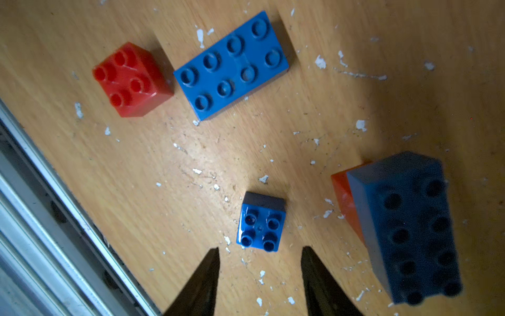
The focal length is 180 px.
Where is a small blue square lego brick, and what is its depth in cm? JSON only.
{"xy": [263, 213], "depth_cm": 12.5}
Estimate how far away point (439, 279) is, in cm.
8.1
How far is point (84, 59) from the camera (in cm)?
12.7
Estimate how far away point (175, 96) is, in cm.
12.9
